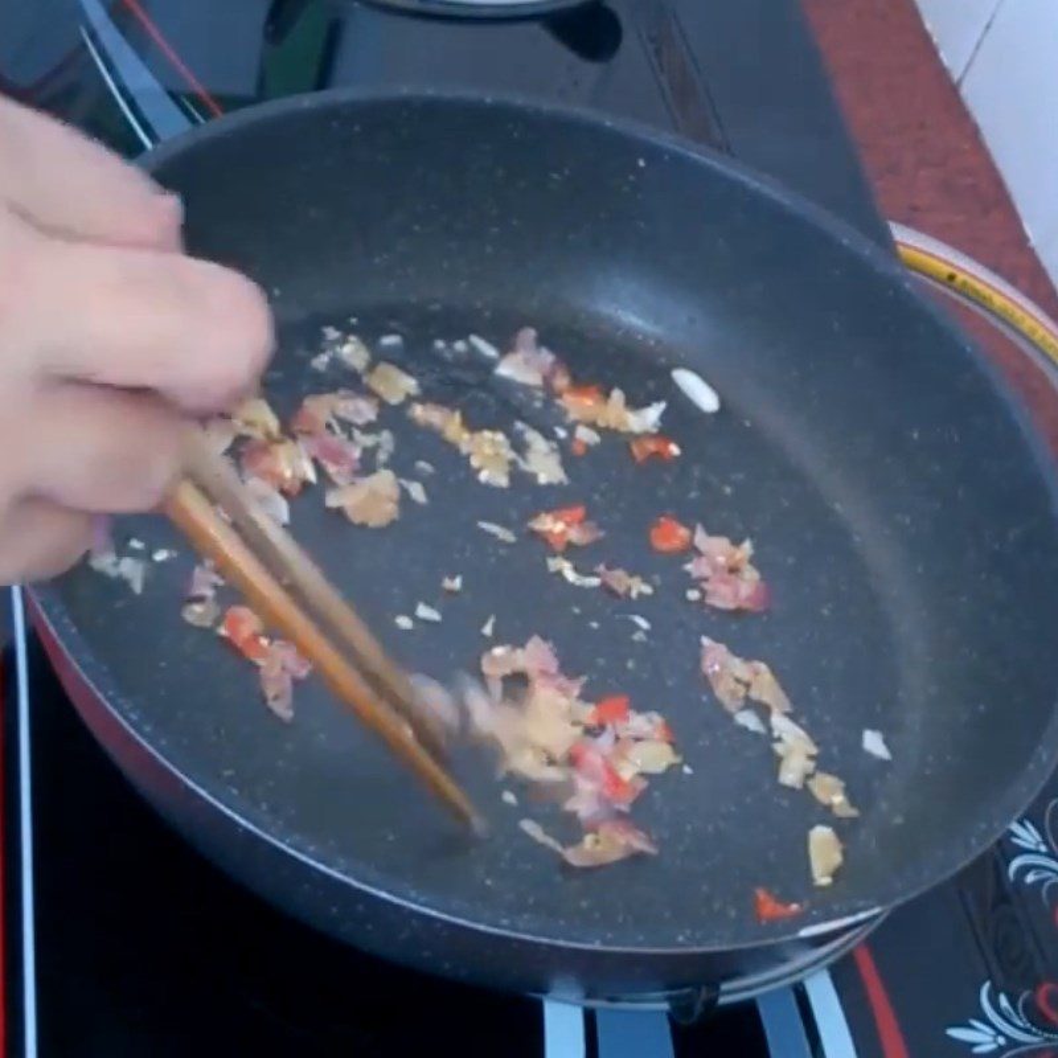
The diced onion piece located at <609, 845> less wide than 3 cm?
Yep.
Distance of the wooden chopsticks from the lens (centimeters)? A rough figure will do. Reply in plain English.
Estimated at 66 cm.
